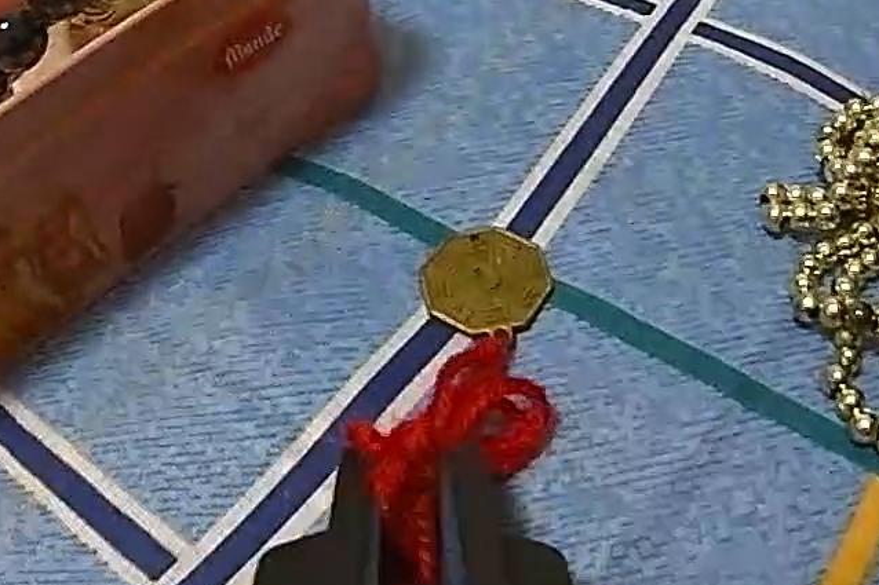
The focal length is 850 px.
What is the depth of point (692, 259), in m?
0.15
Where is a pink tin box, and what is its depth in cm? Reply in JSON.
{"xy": [62, 258], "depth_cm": 14.3}
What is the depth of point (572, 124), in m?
0.17
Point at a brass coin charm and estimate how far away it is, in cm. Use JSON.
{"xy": [482, 278], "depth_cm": 14.9}
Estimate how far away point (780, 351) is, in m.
0.13
